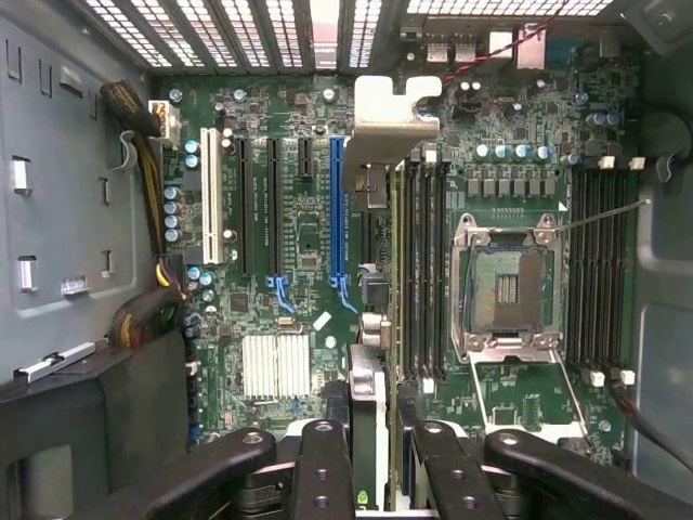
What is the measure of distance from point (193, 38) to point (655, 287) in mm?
323

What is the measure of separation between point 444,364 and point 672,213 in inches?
6.88

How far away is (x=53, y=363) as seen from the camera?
17.6 centimetres

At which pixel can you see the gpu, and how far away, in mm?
(381, 391), 135 mm

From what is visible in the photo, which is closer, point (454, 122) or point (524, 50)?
point (524, 50)

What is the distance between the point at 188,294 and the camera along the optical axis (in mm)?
285

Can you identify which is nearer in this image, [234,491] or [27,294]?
[234,491]

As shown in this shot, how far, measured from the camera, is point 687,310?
0.256 meters

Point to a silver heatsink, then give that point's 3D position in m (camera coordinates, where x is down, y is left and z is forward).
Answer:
(276, 363), at (0.066, 0.046, 0.288)

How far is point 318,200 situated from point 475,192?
10.4 centimetres

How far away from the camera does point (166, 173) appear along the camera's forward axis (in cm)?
28.0

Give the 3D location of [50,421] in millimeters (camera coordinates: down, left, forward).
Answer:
(59, 110, 158)

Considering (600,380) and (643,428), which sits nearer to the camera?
(643,428)

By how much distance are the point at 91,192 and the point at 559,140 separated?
0.287 meters

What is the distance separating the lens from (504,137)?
0.939ft

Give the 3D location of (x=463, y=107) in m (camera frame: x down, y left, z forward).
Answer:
(-0.102, -0.076, 0.274)

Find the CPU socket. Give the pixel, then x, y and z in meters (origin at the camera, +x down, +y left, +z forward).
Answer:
(509, 286), at (0.015, -0.112, 0.292)

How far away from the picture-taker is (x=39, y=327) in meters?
0.173

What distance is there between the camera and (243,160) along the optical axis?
0.913 ft

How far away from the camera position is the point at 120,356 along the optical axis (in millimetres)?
199
